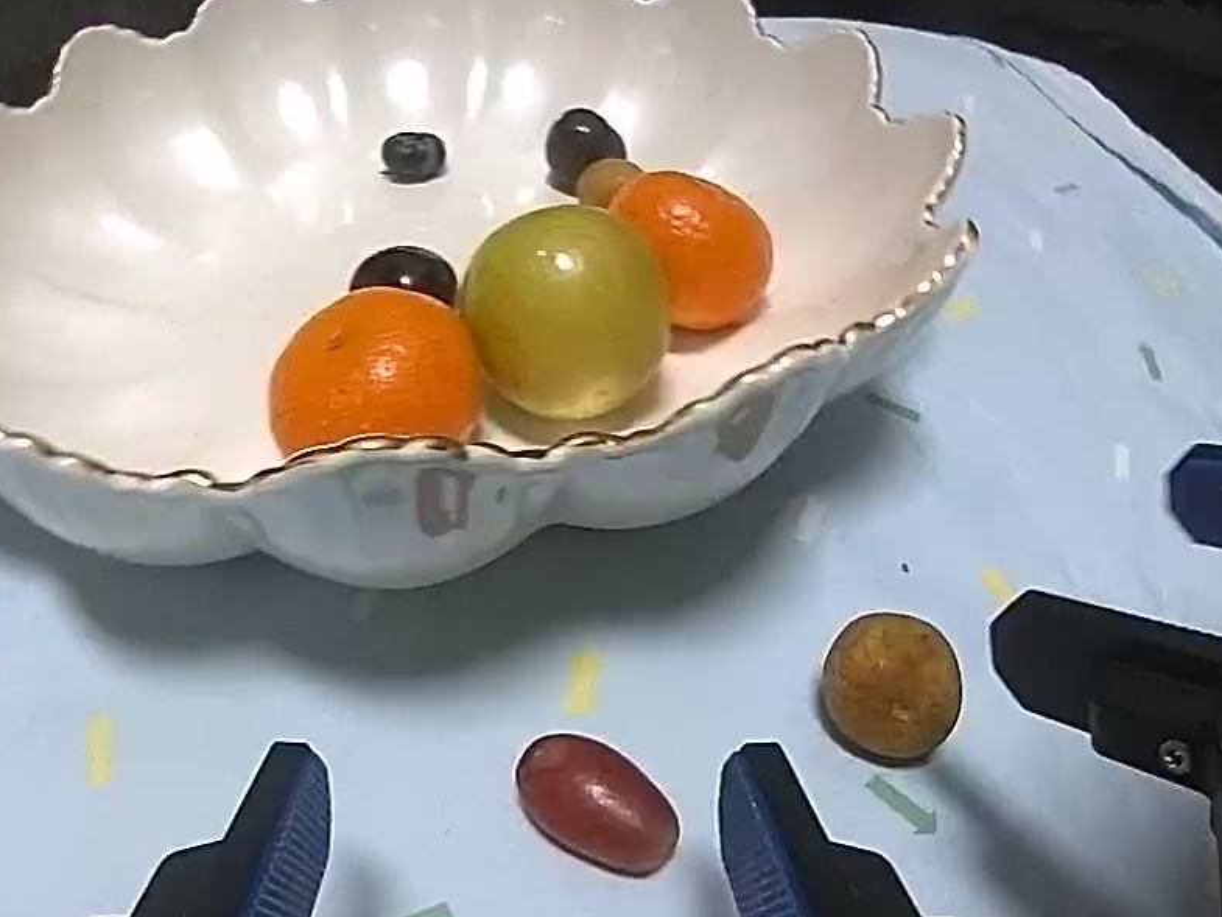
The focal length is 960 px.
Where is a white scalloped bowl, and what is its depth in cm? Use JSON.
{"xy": [100, 238], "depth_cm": 27.1}
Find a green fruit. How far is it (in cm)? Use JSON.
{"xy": [567, 310], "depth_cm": 19.7}
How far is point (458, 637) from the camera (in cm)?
19.1
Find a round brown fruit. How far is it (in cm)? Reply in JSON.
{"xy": [892, 685], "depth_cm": 15.8}
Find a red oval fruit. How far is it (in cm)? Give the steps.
Position in the image: (596, 804)
Edge pixels: (515, 763), (678, 844)
Span in pixels = √((678 - 515)² + (844 - 763)²) = 182 px
Actual span ≈ 3.1 cm
Depth = focal length × actual span / span in pixels = 960 × 3.1 / 182 = 16.4 cm
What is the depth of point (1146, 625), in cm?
10.4
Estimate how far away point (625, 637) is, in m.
0.190
